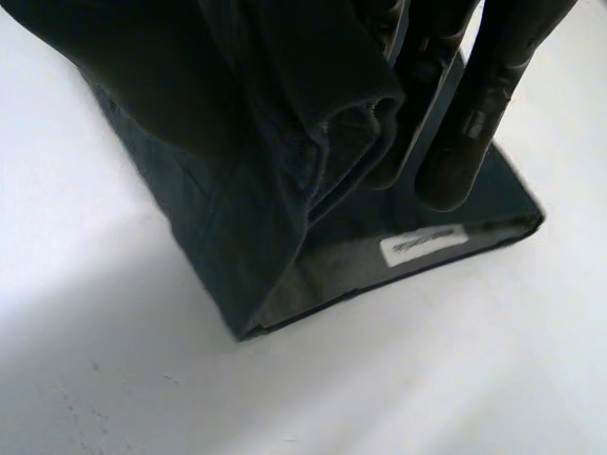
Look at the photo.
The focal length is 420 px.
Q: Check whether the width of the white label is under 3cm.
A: Yes.
